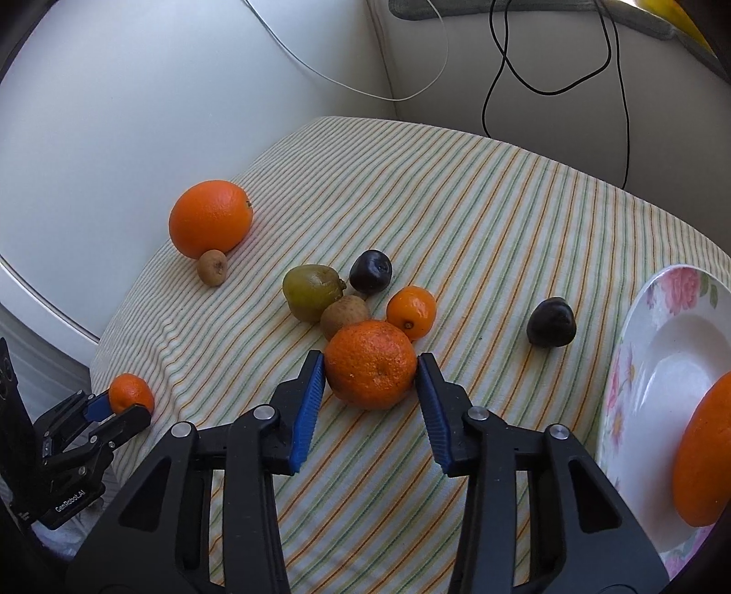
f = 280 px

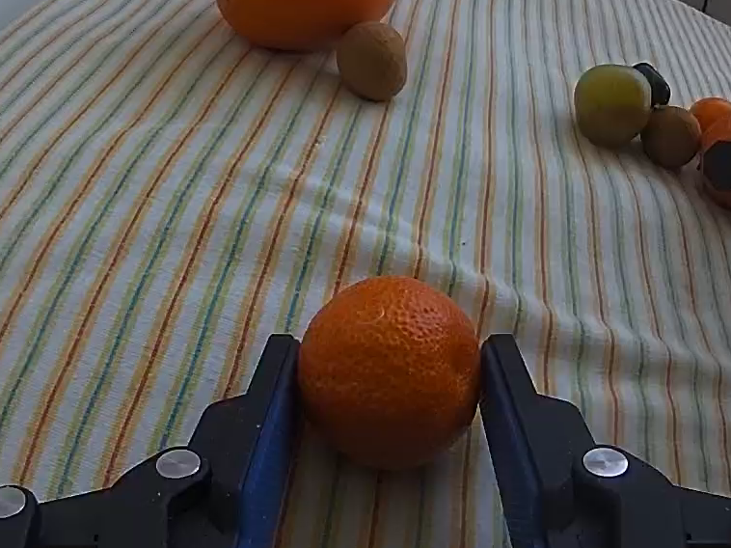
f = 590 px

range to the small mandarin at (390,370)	9.9 centimeters
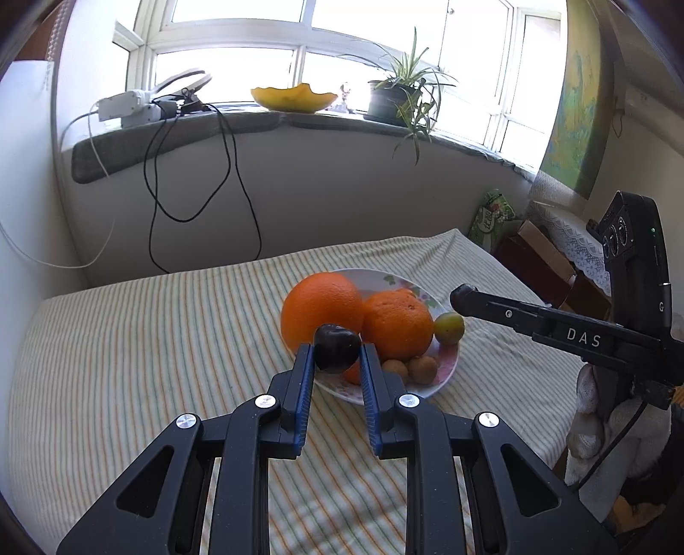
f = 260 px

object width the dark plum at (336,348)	2.1 centimeters
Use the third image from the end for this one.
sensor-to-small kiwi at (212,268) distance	18.8 centimeters
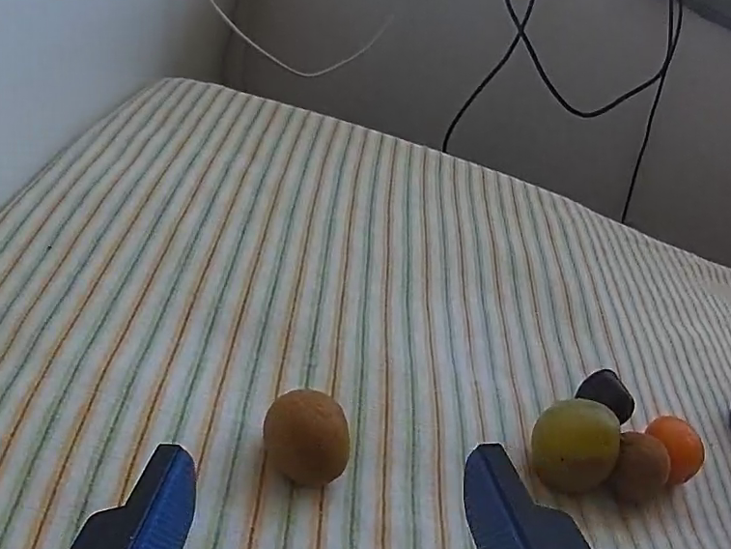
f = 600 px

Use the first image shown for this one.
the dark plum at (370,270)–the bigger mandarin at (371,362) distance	6.0 centimeters
